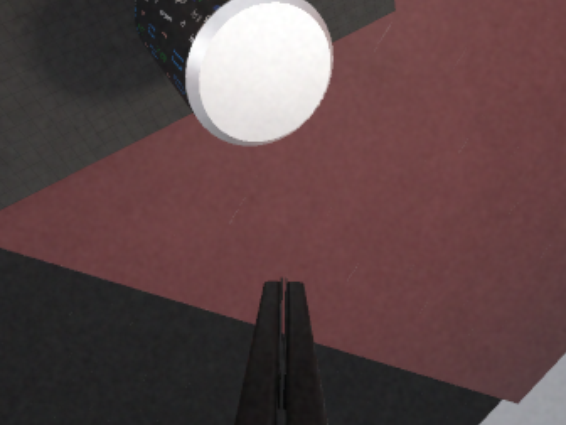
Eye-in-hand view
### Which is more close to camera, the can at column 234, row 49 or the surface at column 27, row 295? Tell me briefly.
The can at column 234, row 49.

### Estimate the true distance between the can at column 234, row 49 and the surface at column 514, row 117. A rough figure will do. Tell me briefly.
Approximately 43 centimetres.

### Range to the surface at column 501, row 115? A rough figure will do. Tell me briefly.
Maybe 46 centimetres.

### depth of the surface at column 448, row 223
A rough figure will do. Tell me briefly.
Somewhere near 53 centimetres.

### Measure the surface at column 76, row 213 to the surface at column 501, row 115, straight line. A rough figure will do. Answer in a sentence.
It's about 44 centimetres.

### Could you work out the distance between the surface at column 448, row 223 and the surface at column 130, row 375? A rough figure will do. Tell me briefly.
Around 134 centimetres.

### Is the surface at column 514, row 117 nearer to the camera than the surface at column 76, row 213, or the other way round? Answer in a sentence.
The surface at column 76, row 213 is nearer the lens.

